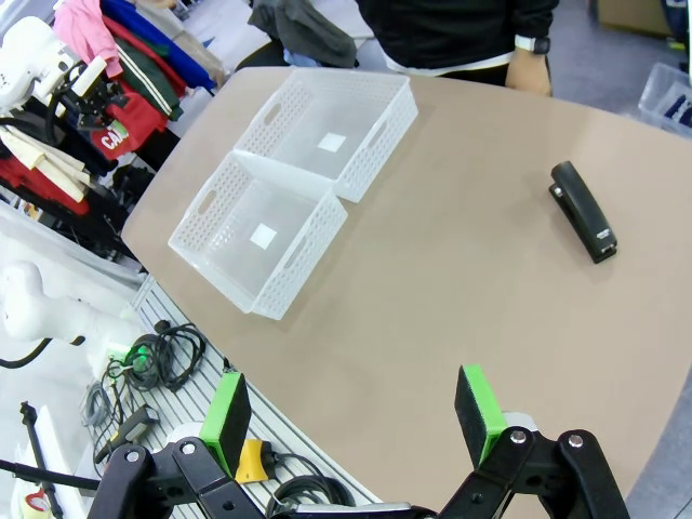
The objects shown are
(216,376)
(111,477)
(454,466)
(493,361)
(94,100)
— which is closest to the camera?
(111,477)

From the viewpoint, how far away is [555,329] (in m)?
0.390

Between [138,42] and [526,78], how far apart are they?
5.754ft

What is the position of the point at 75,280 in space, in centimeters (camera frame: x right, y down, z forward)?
(-136.5, 6.9, 164.9)

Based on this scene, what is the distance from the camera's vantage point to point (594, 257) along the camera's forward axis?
0.387 meters

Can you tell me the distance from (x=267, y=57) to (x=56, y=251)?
1656 mm

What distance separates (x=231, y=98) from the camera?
0.972 m

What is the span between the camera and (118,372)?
0.856 metres

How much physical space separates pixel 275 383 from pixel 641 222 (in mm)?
531

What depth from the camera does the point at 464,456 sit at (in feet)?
1.243

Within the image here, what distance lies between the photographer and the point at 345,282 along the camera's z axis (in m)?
0.548

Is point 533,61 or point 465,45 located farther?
point 465,45

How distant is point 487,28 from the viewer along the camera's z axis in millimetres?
609

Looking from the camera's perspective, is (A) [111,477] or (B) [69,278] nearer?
(A) [111,477]

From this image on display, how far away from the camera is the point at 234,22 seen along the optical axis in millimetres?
3915

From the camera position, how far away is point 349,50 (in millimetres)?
2040

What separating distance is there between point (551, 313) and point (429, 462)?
216 mm

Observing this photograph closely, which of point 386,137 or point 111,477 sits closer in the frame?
point 111,477

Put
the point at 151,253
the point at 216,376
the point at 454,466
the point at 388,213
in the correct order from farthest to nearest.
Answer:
1. the point at 151,253
2. the point at 216,376
3. the point at 388,213
4. the point at 454,466

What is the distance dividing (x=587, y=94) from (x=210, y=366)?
6.130 feet

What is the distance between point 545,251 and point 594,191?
0.352ft

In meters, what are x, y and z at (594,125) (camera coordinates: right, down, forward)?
(0.350, -0.199, 0.453)

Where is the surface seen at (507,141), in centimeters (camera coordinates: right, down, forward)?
(23.2, -18.1, 51.2)
